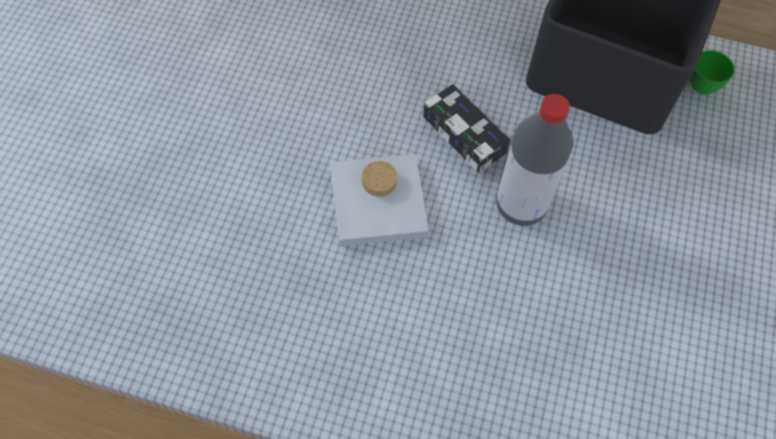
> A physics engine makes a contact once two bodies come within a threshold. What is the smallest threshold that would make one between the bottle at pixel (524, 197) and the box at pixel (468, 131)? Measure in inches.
Around 1.3in.
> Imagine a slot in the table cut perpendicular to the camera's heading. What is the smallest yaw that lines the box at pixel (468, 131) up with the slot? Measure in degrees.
Around 51 degrees.
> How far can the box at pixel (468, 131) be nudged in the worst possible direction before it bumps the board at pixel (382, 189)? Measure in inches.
Around 2.1in.
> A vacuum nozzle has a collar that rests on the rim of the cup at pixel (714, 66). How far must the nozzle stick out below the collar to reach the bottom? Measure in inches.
Around 1.3in.
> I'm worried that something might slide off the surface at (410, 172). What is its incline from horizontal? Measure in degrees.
Around 0 degrees.
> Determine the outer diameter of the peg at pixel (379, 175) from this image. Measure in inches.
Around 1.8in.
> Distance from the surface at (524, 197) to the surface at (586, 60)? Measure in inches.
Around 8.2in.
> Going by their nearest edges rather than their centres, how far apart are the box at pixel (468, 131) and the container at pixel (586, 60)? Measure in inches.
Around 3.9in.
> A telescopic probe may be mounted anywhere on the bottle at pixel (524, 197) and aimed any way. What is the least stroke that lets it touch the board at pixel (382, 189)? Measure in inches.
Around 3.7in.
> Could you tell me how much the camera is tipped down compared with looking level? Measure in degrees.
Around 62 degrees.
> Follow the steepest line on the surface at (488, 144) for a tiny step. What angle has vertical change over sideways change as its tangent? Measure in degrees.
Around 0 degrees.
